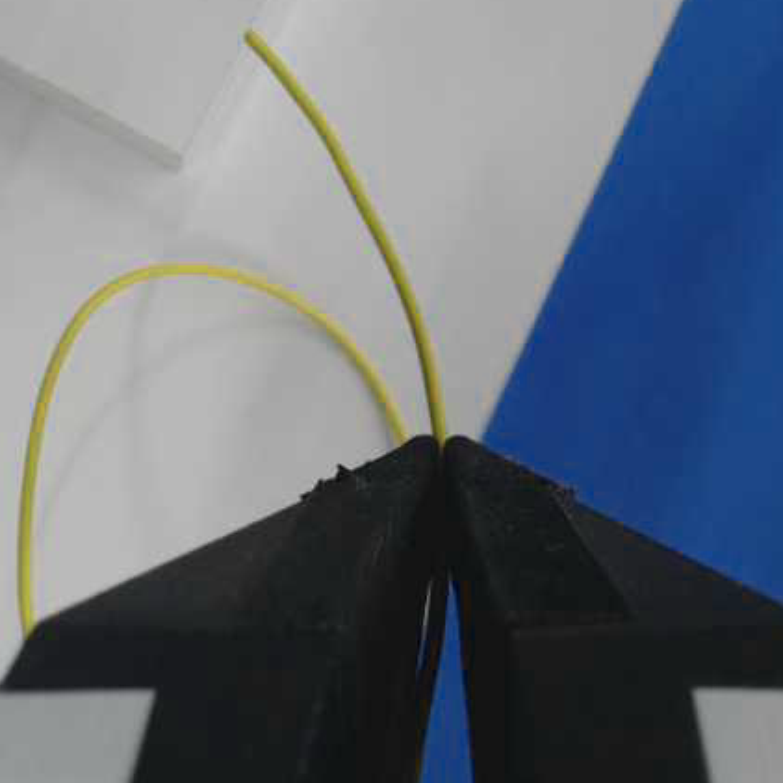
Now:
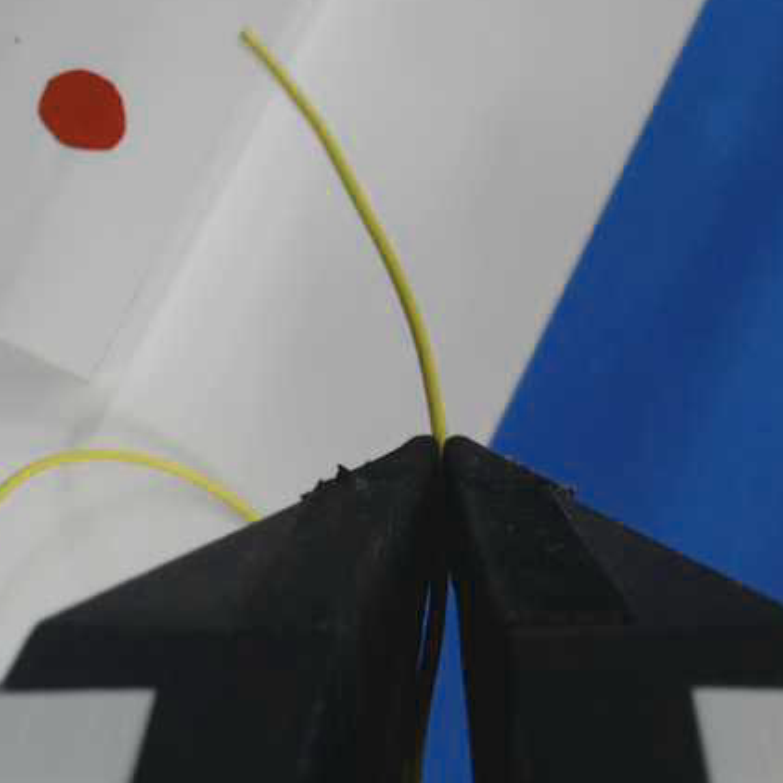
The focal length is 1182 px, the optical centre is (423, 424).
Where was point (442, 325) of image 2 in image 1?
[512, 157]
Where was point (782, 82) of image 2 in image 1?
out of view
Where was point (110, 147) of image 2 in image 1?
out of view
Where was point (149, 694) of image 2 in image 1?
on the gripper
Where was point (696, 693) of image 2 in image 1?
on the gripper
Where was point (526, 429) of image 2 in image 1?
[593, 264]
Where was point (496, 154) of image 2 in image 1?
out of view
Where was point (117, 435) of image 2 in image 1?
[204, 250]
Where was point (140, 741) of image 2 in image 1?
on the gripper
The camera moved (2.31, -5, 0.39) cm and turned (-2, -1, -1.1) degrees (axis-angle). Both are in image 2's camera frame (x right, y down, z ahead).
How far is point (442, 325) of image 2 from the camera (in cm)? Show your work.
In image 1: (512, 157)
Lens distortion: small
With the camera's turn undone = (512, 157) rotated by (2, 1, 1.1) degrees = (539, 115)
Disparity in y = 115 - 325 = -210 px
Pixels from centre = 115 - 424 = -309 px
Depth = (focal length * move down - pixels from centre * move ahead) / disparity = (1182 * (-5) - (-309) * 0.39) / (-210) = (-5910 - (-120.51)) / (-210) = -5789.49 / (-210) = 27.6 cm
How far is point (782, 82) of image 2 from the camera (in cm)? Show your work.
In image 1: out of view, so can't triangulate
Depth ~ 30.3 cm
